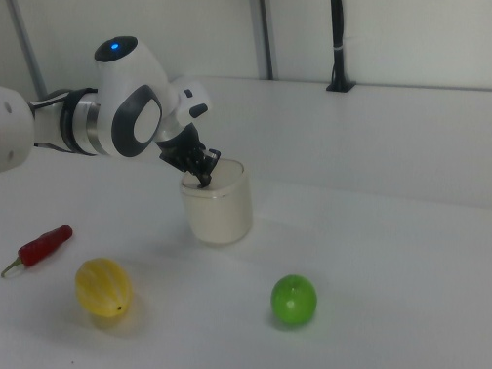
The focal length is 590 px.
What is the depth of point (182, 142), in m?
1.028
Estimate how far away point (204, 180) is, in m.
1.151
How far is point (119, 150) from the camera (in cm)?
88.2
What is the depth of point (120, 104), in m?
0.868
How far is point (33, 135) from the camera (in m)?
0.713
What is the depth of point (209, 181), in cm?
115.6
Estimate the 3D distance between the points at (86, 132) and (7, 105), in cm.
20.8
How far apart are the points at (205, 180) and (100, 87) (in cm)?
33.0
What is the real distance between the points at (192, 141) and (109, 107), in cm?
20.8
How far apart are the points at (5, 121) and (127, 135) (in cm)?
22.4
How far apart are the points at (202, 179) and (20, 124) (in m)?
0.494
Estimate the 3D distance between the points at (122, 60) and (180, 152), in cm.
21.9
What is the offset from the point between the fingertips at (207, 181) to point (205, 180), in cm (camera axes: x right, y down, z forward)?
-0.2, -0.1, -2.0
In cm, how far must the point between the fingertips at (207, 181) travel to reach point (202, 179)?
2.7
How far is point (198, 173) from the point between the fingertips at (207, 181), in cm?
4.8
